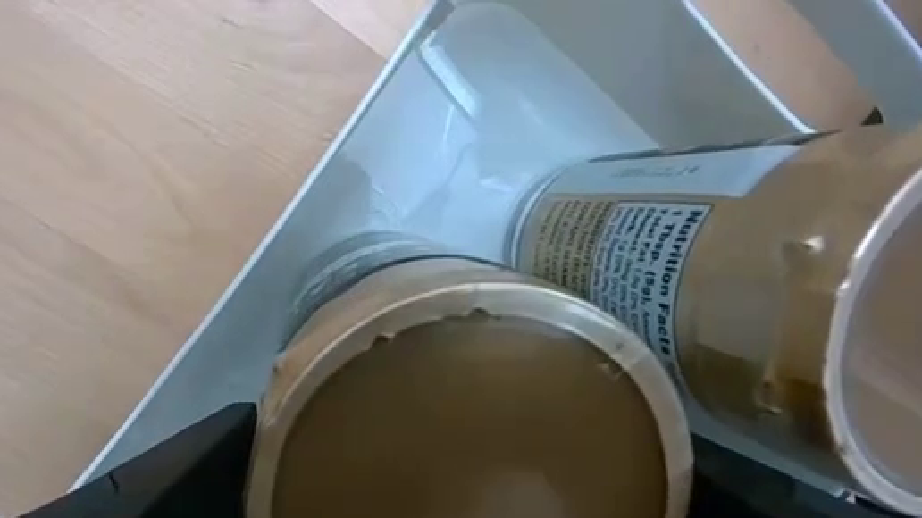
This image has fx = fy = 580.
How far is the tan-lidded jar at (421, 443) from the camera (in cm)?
7.7
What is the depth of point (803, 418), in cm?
8.0
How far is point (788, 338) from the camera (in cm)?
8.0
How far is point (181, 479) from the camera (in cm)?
7.4
